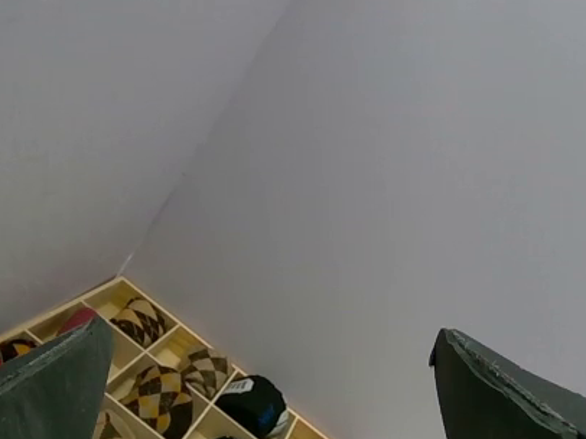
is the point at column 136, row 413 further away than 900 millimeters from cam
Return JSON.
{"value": false}
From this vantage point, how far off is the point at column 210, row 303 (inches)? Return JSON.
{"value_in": 32.2}
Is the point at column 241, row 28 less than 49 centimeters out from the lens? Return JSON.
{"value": false}
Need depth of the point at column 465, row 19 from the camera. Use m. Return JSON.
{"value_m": 0.666}
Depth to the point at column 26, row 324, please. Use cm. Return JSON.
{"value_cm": 63.5}
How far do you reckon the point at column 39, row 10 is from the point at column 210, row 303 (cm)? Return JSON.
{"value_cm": 53.0}
